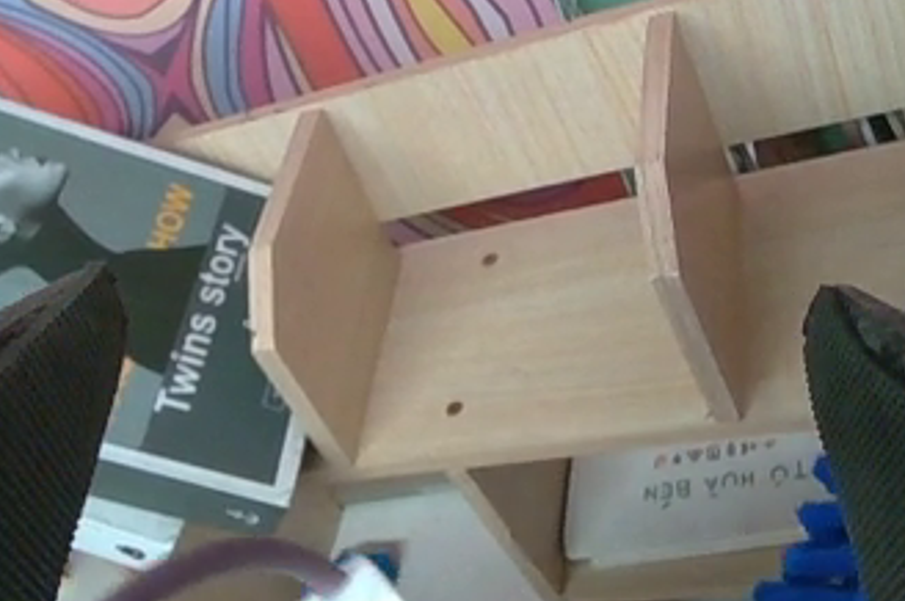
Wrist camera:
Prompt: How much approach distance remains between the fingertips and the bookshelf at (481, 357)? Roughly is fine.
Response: about 19cm

